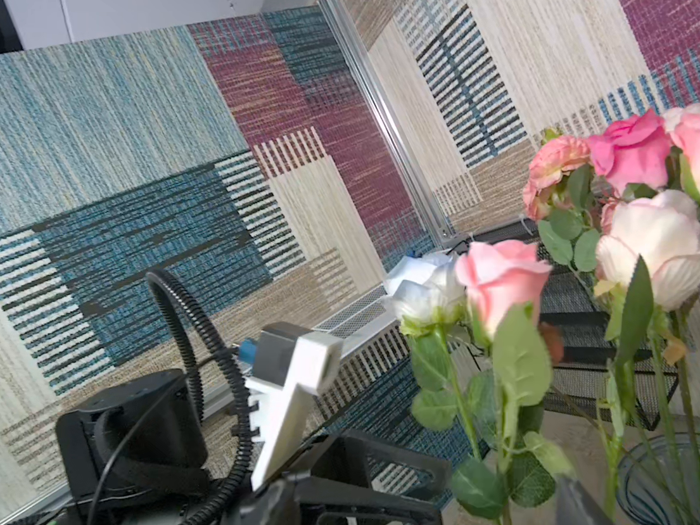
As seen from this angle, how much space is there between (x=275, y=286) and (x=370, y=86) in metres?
0.44

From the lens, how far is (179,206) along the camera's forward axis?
0.75m

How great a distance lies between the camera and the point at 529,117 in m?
0.64

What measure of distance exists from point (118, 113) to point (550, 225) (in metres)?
0.67

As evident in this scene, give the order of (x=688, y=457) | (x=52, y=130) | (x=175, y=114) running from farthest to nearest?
(x=175, y=114)
(x=52, y=130)
(x=688, y=457)

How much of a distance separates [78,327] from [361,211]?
0.49m

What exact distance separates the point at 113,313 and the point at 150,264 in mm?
82

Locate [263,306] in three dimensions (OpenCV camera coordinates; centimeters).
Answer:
(-14.2, 7.1, 78.1)

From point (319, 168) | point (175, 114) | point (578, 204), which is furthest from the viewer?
point (319, 168)

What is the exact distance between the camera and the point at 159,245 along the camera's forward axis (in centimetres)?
73.3

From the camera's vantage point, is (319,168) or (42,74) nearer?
(42,74)

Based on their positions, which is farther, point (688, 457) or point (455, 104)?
point (455, 104)

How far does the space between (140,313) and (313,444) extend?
49.7cm

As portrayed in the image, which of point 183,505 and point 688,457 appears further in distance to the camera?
point 688,457

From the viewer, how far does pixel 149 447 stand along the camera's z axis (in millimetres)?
268

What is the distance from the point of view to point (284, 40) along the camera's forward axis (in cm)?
86.8

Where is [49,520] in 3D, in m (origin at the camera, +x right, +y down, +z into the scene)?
(-0.169, 0.139, 0.279)

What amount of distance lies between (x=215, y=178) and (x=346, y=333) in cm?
33.6

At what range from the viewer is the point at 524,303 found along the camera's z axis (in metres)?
0.23

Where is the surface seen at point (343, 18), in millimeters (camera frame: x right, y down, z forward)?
(-7, -470, 899)

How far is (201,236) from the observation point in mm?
758

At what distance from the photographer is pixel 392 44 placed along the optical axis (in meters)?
0.82

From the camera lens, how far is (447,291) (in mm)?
324
